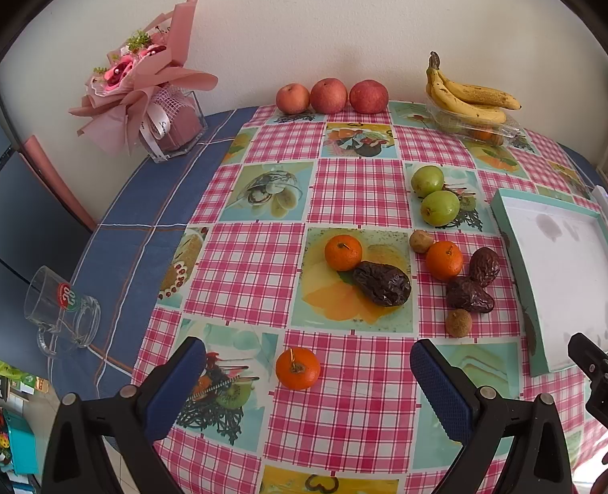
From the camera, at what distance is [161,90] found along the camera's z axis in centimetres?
31.1

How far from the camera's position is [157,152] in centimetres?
38.9

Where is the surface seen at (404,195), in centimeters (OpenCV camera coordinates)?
(12.7, -6.7, 29.0)

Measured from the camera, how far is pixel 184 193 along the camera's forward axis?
0.37 metres

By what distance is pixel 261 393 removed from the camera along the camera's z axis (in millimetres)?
185

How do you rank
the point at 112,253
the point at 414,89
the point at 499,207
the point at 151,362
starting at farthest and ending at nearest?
the point at 414,89
the point at 112,253
the point at 499,207
the point at 151,362

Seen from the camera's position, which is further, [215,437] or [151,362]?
[151,362]

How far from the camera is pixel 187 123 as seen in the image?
43.0cm

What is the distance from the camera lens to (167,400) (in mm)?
63

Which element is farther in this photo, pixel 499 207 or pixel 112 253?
pixel 112 253

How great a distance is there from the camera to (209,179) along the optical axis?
37.4cm

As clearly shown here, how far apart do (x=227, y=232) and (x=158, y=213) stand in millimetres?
158

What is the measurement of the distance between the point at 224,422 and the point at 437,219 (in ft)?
0.96

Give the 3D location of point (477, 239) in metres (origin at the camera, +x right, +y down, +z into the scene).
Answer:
(0.204, -0.013, 0.237)

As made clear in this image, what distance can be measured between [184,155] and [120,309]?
1.107 feet

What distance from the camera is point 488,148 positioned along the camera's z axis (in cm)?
32.5

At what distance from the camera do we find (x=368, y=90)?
0.38m

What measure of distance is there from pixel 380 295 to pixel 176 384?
0.553 feet

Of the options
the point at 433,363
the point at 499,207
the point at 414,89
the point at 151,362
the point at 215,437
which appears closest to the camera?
the point at 433,363

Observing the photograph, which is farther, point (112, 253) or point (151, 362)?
point (112, 253)

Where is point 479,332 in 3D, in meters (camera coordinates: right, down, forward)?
(0.169, 0.079, 0.181)

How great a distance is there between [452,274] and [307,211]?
0.18 meters

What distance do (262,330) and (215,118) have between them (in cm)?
54.3
